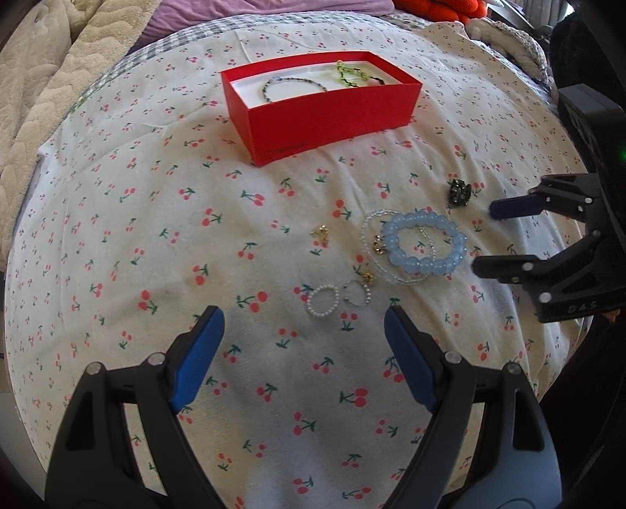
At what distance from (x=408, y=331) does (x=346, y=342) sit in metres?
0.055

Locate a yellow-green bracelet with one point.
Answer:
[350, 74]

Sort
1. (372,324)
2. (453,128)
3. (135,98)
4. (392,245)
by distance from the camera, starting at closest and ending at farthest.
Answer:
(372,324) < (392,245) < (453,128) < (135,98)

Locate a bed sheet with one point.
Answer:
(157, 243)

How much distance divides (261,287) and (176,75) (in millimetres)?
334

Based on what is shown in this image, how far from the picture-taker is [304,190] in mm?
178

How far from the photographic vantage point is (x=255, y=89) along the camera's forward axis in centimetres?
18.7

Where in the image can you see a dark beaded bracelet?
(294, 84)

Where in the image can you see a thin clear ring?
(356, 294)

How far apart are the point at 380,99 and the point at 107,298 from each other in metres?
0.279

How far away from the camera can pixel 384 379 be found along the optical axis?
0.403 feet

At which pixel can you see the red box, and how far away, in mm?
(333,121), 181 mm

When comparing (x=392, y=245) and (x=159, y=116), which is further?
(x=159, y=116)

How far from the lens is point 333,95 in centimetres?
15.7

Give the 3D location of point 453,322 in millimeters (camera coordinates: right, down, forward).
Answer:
(102, 51, 135)

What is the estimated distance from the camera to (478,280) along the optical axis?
0.489 ft

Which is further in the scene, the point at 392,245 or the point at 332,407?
the point at 392,245

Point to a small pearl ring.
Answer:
(323, 302)

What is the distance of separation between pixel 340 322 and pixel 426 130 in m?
0.217

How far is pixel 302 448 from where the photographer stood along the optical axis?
10.3cm

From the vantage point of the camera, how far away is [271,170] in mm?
188

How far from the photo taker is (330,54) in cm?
20.0

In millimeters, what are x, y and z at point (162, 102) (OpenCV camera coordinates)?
(-175, -179, 222)
